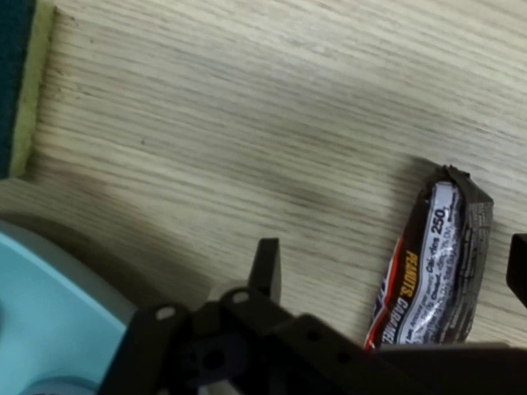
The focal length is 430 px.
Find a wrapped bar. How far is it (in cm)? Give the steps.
Location: (433, 270)
Endpoints: (393, 253), (483, 276)
Apparent size = √((483 − 393)² + (276 − 253)²) = 93 px
Physical size ≈ 3.4 cm
Depth = focal length × physical size / apparent size = 430 × 3.4 / 93 = 15.7 cm
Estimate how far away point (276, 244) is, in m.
0.150
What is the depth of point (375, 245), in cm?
17.5
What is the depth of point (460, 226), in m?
0.147
